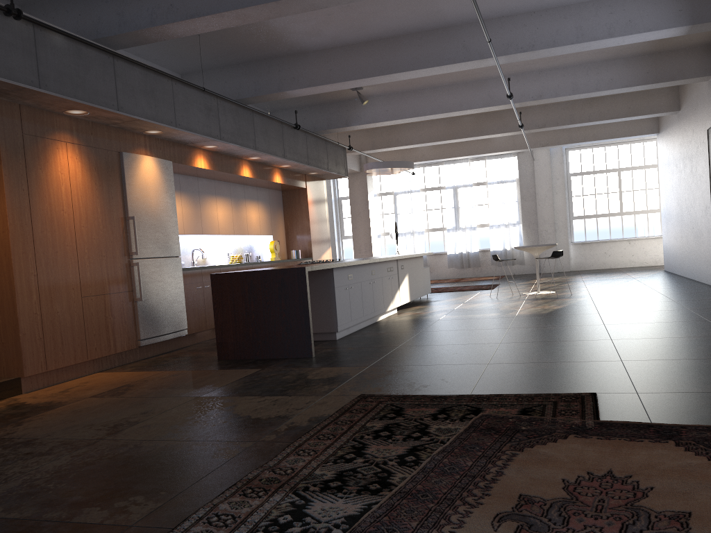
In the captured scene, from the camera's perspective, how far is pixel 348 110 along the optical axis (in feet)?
38.3

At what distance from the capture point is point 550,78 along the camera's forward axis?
10.6 metres

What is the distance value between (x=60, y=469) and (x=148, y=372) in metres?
3.04

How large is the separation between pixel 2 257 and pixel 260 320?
8.11 ft

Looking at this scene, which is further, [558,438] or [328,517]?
[558,438]

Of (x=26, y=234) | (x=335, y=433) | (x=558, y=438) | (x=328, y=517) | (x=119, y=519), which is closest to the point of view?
(x=328, y=517)

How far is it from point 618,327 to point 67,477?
566 cm

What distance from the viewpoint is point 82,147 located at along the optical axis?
655 centimetres

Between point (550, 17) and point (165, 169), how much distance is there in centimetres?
526

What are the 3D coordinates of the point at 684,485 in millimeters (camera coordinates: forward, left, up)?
(2455, -1209, -821)

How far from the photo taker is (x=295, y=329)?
6.53 m

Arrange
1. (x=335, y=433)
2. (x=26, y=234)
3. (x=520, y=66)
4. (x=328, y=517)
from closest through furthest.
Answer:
1. (x=328, y=517)
2. (x=335, y=433)
3. (x=26, y=234)
4. (x=520, y=66)

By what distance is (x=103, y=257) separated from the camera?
6748 millimetres

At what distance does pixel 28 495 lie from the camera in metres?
3.03

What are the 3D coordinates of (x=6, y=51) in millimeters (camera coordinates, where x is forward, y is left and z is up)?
(5125, 3129, 1909)

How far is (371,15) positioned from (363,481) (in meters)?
6.35

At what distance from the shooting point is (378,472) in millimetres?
2921

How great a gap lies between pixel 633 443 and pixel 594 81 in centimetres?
882

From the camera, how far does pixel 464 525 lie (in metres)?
2.26

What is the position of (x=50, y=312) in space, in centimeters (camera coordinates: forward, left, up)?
(600, 323, -32)

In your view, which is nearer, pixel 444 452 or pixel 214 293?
pixel 444 452

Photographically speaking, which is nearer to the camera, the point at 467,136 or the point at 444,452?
the point at 444,452

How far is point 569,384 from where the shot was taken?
4.42m
